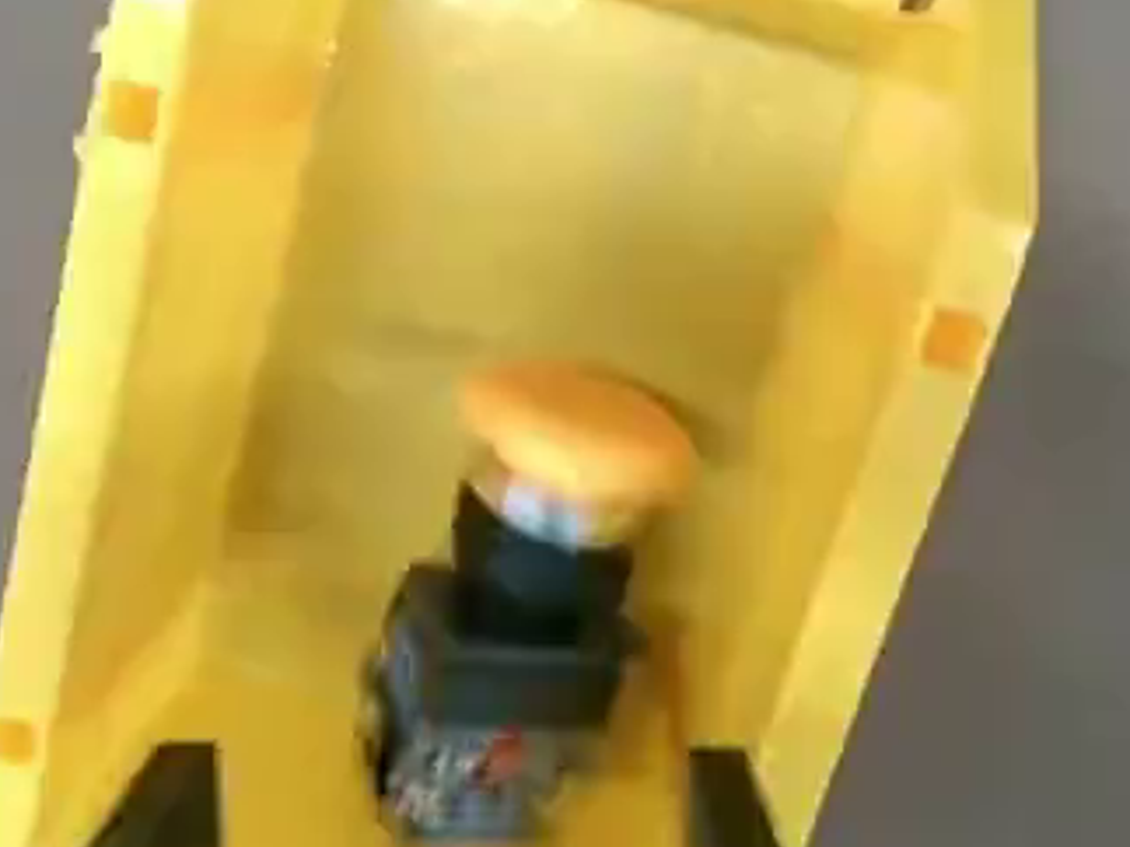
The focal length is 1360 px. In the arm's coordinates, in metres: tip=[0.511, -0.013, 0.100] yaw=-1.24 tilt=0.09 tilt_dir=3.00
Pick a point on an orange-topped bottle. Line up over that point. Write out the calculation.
Orange-topped bottle: at (530, 575)
Where the gripper would land: (501, 586)
Offset right in the image ≈ 0.005 m
Offset up in the image ≈ 0.002 m
Image right, in the arm's axes = (cos(yaw), sin(yaw)) = (cos(-1.24), sin(-1.24)) = (0.325, -0.946)
Image up, in the arm's axes = (-sin(yaw), cos(yaw)) = (0.946, 0.325)
Move = offset right · image right + offset up · image up = 0.005 · (0.325, -0.946) + 0.002 · (0.946, 0.325) = (0.004, -0.004) m
Target = tip + move = (0.511, -0.013) + (0.004, -0.004) = (0.515, -0.017) m
Distance to move = √(0.004² + (-0.004)²) = 0.006 m
Lined up before the move (within 0.02 m)? 0.006 < 0.02, so yes
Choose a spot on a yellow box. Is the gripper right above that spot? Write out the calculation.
Yellow box: at (229, 138)
Where the gripper would land: (501, 586)
Offset right in the image ≈ -0.036 m
Offset up in the image ≈ 0.074 m
Image right, in the arm's axes = (cos(yaw), sin(yaw)) = (cos(-1.24), sin(-1.24)) = (0.325, -0.946)
Image up, in the arm's axes = (-sin(yaw), cos(yaw)) = (0.946, 0.325)
Move = offset right · image right + offset up · image up = -0.036 · (0.325, -0.946) + 0.074 · (0.946, 0.325) = (0.058, 0.058) m
Target = tip + move = (0.511, -0.013) + (0.058, 0.058) = (0.569, 0.045) m
Distance to move = √(0.058² + 0.058²) = 0.082 m
Lined up (within 0.02 m)? 0.082 ≥ 0.02, so no
